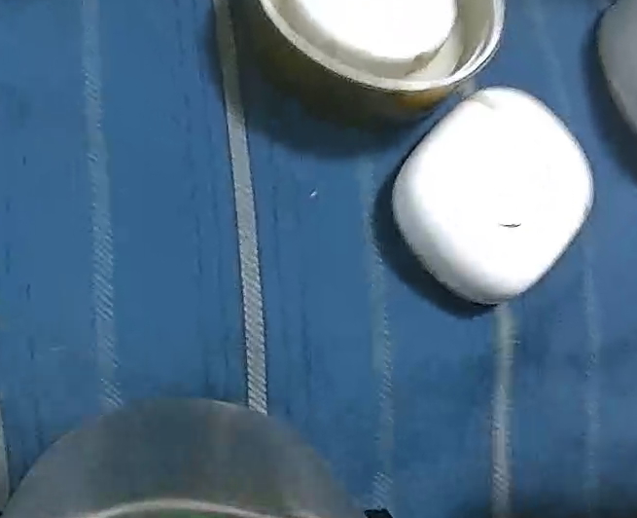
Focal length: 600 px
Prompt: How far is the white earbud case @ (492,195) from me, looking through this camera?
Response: Seen from the camera, the white earbud case @ (492,195) lies at a depth of 5.7 in.

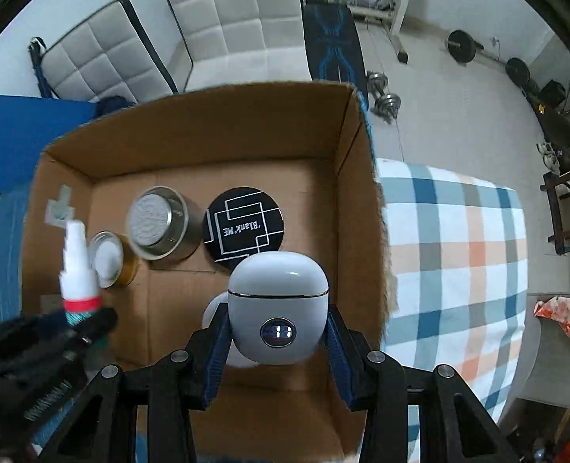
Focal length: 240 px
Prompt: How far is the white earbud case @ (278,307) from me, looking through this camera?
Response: Seen from the camera, the white earbud case @ (278,307) lies at a depth of 3.7 in.

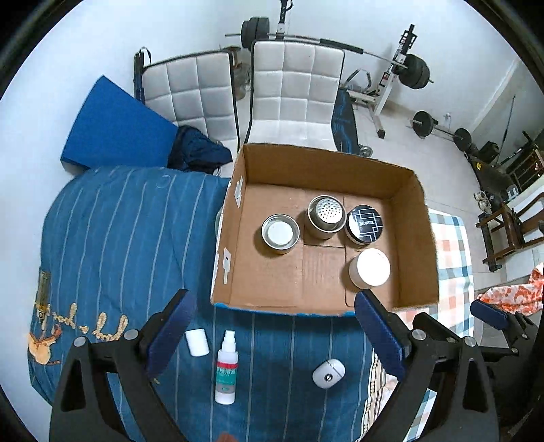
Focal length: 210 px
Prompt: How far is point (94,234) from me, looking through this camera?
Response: Seen from the camera, point (94,234) lies at a depth of 12.8 in.

